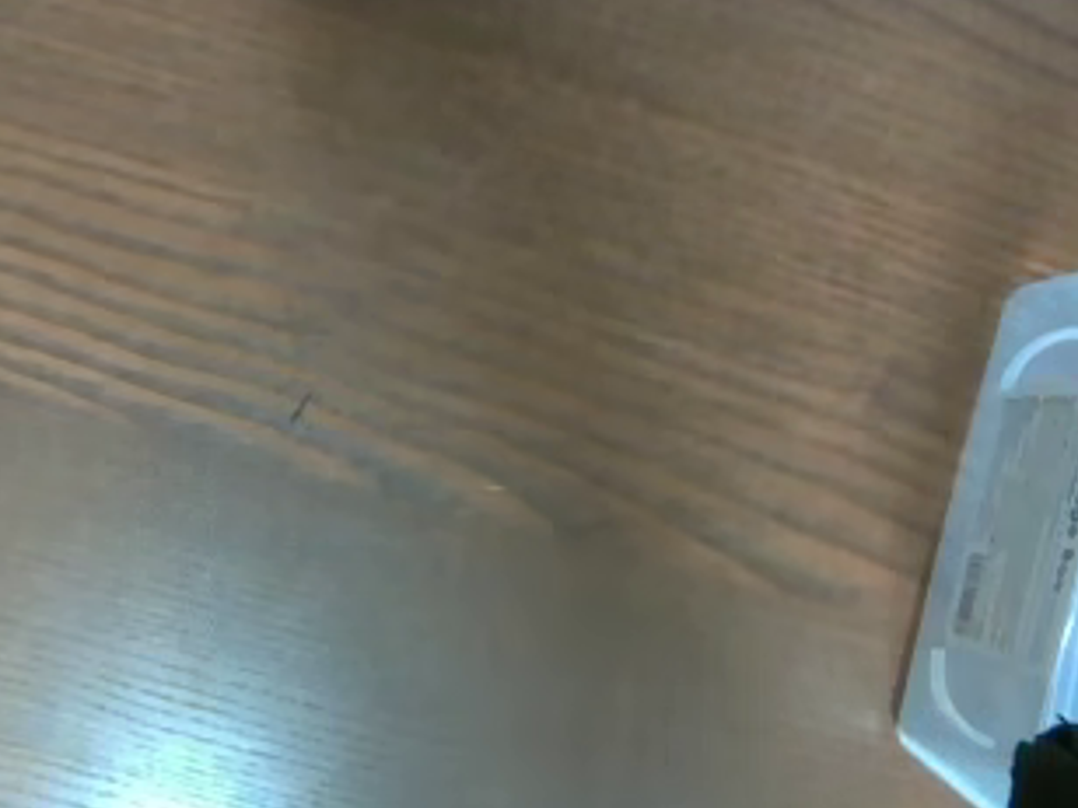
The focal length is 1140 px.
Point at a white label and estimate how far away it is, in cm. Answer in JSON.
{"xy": [1027, 543], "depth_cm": 32.5}
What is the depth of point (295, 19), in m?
0.360
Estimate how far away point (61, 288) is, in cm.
35.3
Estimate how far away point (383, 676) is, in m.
0.363
